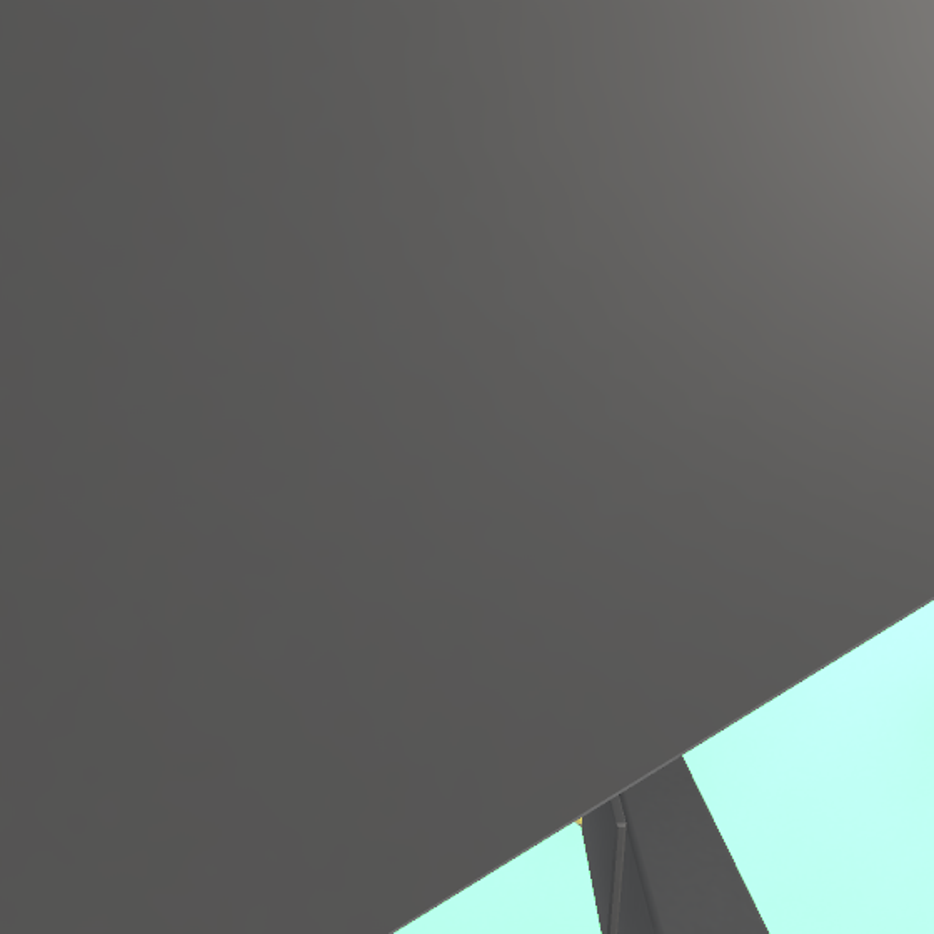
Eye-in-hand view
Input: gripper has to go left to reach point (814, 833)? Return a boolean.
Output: False
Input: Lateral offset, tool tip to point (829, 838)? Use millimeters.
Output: right 56
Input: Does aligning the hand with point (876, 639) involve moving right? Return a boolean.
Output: True
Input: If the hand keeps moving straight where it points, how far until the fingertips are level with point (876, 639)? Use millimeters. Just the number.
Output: 22
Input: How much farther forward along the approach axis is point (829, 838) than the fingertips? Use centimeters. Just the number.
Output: 2.3
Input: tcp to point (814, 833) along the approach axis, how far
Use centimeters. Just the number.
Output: 2.3
